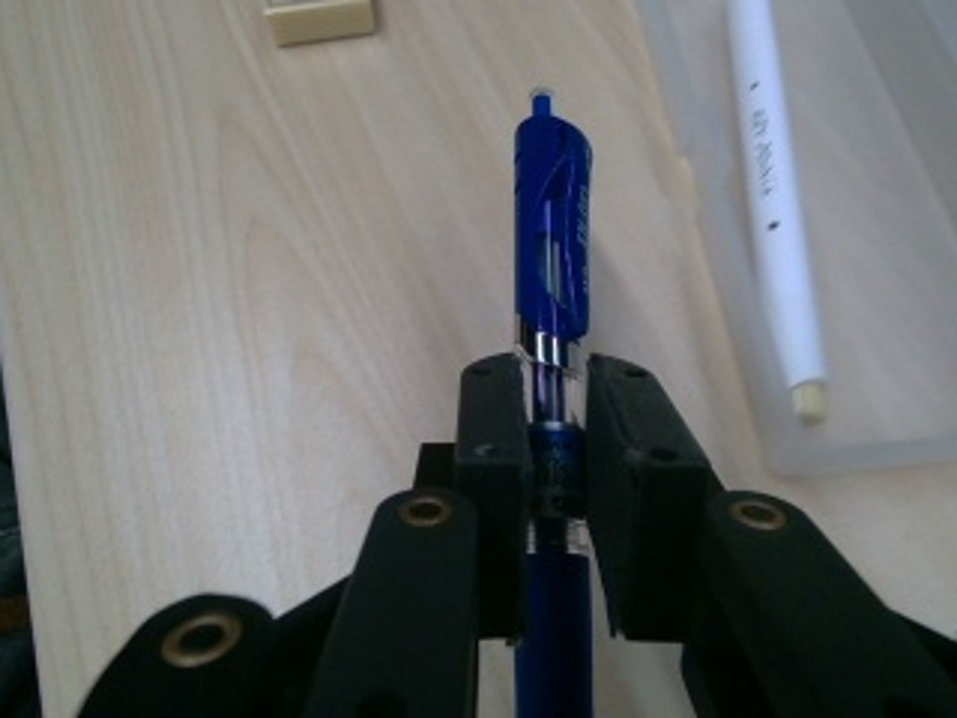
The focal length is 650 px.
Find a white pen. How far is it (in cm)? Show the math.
Position in the image: (776, 210)
Edges: (752, 215), (799, 208)
Size in pixels = √((799 - 752)² + (215 - 208)²) = 48 px
True size ≈ 1.1 cm
Depth = focal length × true size / size in pixels = 650 × 1.1 / 48 = 14.9 cm
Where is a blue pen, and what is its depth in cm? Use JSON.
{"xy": [554, 255], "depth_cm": 9.8}
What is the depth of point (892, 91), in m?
0.19
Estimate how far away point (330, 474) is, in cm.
14.6
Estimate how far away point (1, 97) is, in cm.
19.5
